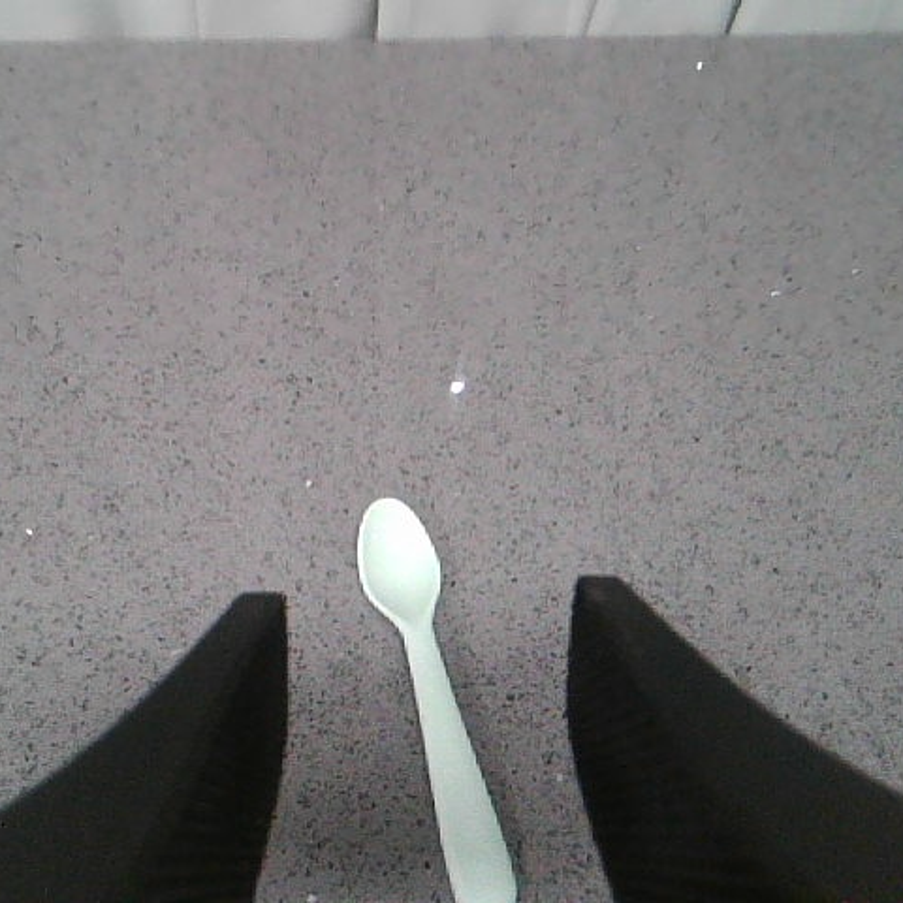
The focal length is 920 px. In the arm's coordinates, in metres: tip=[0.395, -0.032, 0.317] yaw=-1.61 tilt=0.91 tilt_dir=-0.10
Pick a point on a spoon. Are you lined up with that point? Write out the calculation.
Spoon: at (437, 723)
Going straight down, the gripper lands at: (353, 834)
Error right in the picture ≈ 0.029 m
Error up in the picture ≈ 0.036 m
Picture right, in the arm's axes = (cos(yaw), sin(yaw)) = (cos(-1.61), sin(-1.61)) = (-0.039, -0.999)
Picture up, in the arm's axes = (-sin(yaw), cos(yaw)) = (0.999, -0.039)
Move = error right × picture right + error up × picture up = 0.029 × (-0.039, -0.999) + 0.036 × (0.999, -0.039) = (0.035, -0.030) m
Goal = tip + move = (0.395, -0.032) + (0.035, -0.030) = (0.430, -0.062) m
Length of the move = √(0.035² + (-0.030)²) = 0.046 m
Lined up (within 0.02 m)? 0.046 ≥ 0.02, so no
